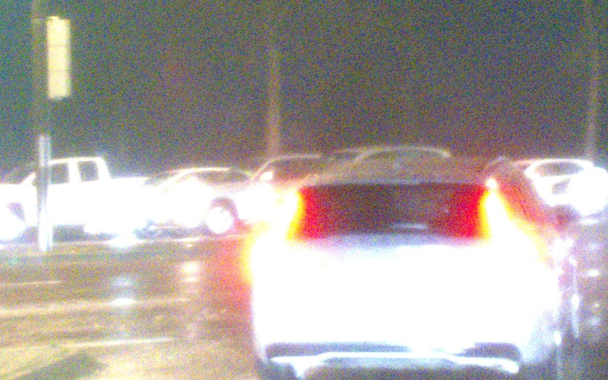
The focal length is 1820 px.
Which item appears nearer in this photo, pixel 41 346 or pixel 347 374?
pixel 347 374

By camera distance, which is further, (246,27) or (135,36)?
(135,36)

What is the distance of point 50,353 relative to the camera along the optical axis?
14.2m

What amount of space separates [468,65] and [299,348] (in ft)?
165

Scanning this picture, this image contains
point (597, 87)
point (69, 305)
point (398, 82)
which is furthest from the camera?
point (398, 82)

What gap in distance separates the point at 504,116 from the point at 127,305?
44.7m

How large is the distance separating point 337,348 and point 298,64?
37331mm

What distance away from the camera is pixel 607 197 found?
128ft

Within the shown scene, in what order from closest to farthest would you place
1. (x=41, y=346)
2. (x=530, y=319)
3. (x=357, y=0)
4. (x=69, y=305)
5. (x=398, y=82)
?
(x=530, y=319)
(x=41, y=346)
(x=69, y=305)
(x=357, y=0)
(x=398, y=82)

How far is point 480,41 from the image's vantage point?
202ft

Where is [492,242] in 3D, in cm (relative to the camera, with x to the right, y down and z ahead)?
(103, 28, 1004)

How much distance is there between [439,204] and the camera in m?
10.2

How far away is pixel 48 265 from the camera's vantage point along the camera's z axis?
82.2 ft

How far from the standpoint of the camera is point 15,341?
588 inches

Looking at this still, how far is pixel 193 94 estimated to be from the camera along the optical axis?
60.5 meters

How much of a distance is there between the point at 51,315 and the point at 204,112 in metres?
41.6

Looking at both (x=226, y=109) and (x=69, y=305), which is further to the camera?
(x=226, y=109)

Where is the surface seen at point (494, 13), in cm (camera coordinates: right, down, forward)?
(620, -572, 5957)

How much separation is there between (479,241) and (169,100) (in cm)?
5041

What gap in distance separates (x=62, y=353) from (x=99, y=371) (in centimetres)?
188

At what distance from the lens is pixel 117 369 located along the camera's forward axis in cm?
1286

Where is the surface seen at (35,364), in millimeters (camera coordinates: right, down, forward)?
(-1808, 1172, 12240)

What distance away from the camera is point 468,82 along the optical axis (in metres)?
61.8
